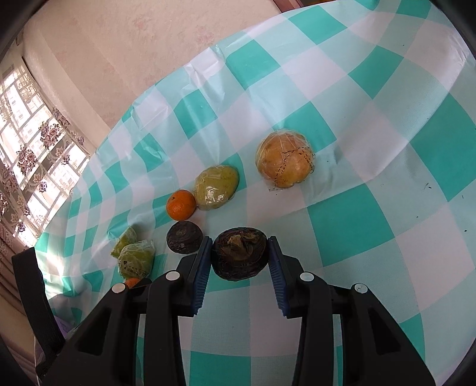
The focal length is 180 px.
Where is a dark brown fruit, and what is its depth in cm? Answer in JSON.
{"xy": [239, 252], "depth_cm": 10.6}
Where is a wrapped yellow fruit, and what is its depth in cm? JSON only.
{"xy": [286, 160], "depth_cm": 15.8}
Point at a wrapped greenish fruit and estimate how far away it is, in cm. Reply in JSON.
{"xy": [216, 187], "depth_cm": 20.8}
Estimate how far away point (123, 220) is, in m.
0.284
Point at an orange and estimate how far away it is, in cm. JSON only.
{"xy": [181, 205], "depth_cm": 21.9}
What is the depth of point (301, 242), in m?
0.131
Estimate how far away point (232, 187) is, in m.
0.211
